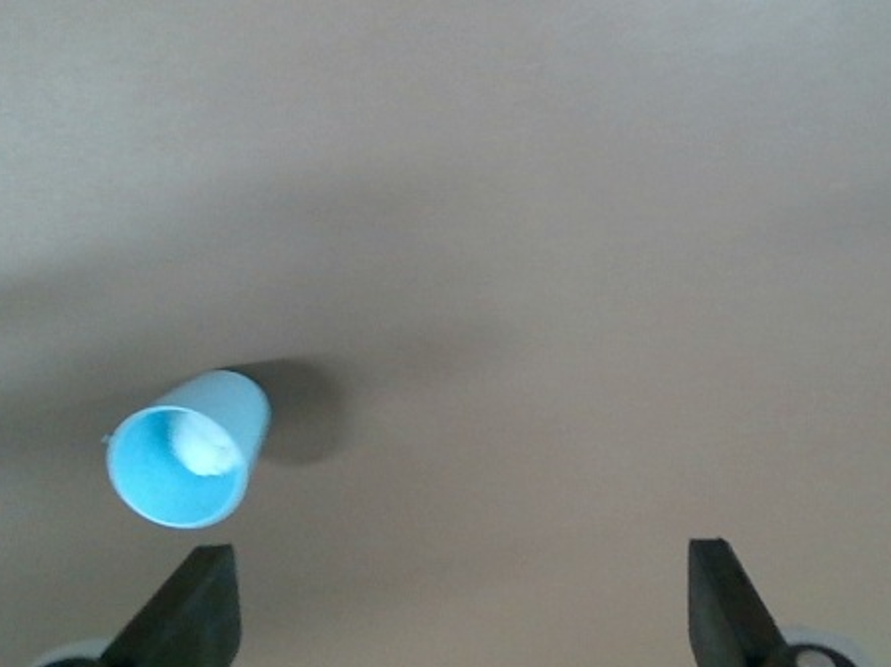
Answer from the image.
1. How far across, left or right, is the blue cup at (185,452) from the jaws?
193mm to the left.
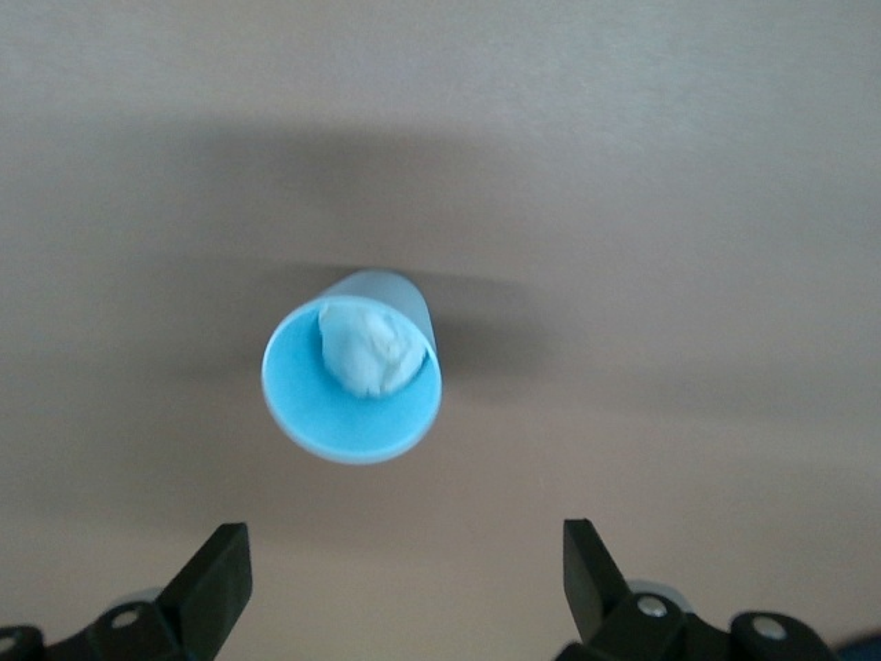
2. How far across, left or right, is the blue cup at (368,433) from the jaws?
25mm to the left.
